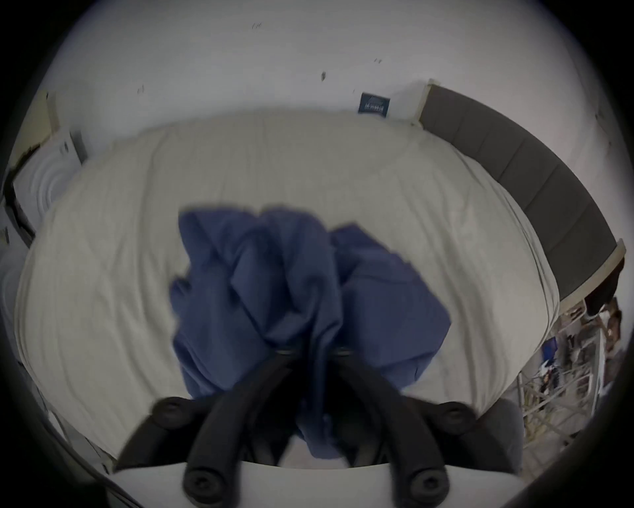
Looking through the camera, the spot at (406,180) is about 35.5 centimetres away.
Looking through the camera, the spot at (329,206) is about 27.7 centimetres away.
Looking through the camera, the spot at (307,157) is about 35.8 centimetres away.
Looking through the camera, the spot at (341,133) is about 48.0 centimetres away.
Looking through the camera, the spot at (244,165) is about 32.2 centimetres away.
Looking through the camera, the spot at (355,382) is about 6.2 centimetres away.
